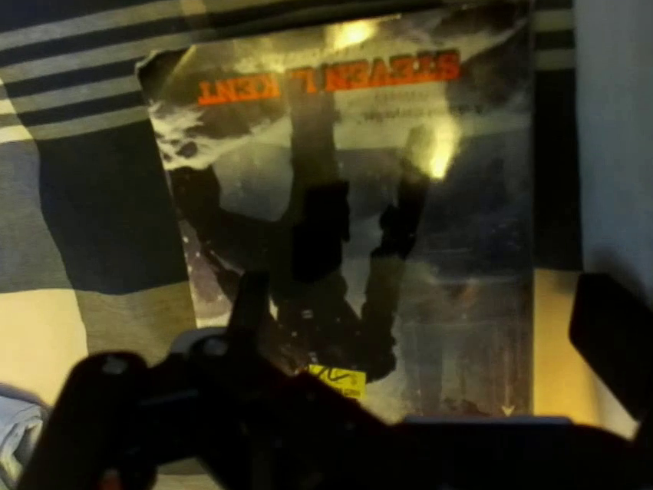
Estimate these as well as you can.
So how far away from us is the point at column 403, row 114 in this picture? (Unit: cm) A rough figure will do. 15
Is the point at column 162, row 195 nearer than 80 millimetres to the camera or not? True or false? False.
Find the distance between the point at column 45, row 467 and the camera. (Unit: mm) 83
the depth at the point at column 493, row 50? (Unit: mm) 141
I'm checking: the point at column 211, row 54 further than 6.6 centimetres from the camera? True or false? True.
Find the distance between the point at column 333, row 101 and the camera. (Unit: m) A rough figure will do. 0.15
